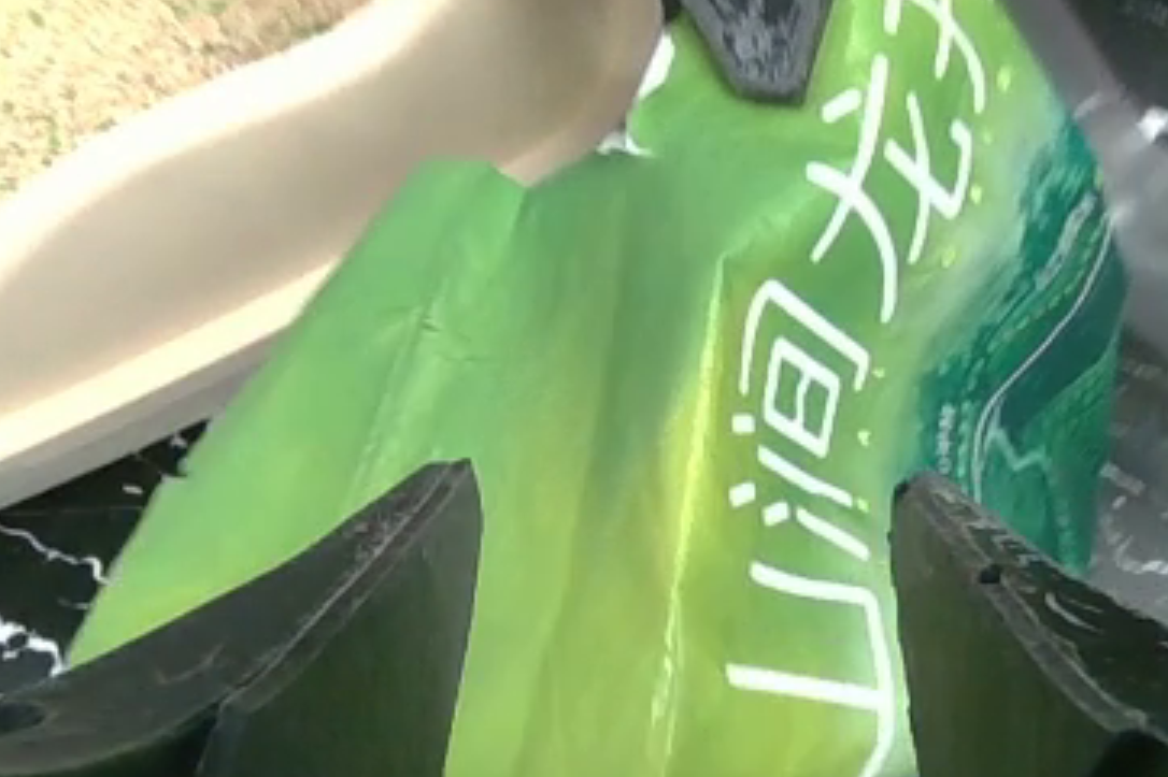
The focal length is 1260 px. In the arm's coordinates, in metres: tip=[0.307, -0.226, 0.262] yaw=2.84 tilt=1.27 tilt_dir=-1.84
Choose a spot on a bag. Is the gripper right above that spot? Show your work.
Bag: pixel (724, 459)
Where the gripper would land: (720, 596)
Offset right in the picture ~ 0.001 m
Offset up in the picture ~ 0.022 m
Picture right, in the arm's axes = (cos(yaw), sin(yaw)) = (cos(2.84), sin(2.84)) = (-0.955, 0.297)
Picture up, in the arm's axes = (-sin(yaw), cos(yaw)) = (-0.297, -0.955)
Move = offset right * picture right + offset up * picture up = 0.001 * (-0.955, 0.297) + 0.022 * (-0.297, -0.955) = (-0.007, -0.021) m
New position = tip + move = (0.307, -0.226) + (-0.007, -0.021) = (0.300, -0.247) m
Distance to move = sqrt((-0.007)**2 + (-0.021)**2) = 0.022 m
Lined up (within 0.02 m)? 0.022 >= 0.02, so no
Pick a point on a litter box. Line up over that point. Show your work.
Litter box: pixel (143, 314)
Where the gripper would land: (720, 596)
Offset right in the picture ~ -0.168 m
Offset up in the picture ~ 0.100 m
Picture right, in the arm's axes = (cos(yaw), sin(yaw)) = (cos(2.84), sin(2.84)) = (-0.955, 0.297)
Picture up, in the arm's axes = (-sin(yaw), cos(yaw)) = (-0.297, -0.955)
Move = offset right * picture right + offset up * picture up = -0.168 * (-0.955, 0.297) + 0.100 * (-0.297, -0.955) = (0.131, -0.145) m
New position = tip + move = (0.307, -0.226) + (0.131, -0.145) = (0.438, -0.371) m
Distance to move = sqrt(0.131**2 + (-0.145)**2) = 0.195 m
Lined up to begin with (within 0.02 m)? 0.195 >= 0.02, so no
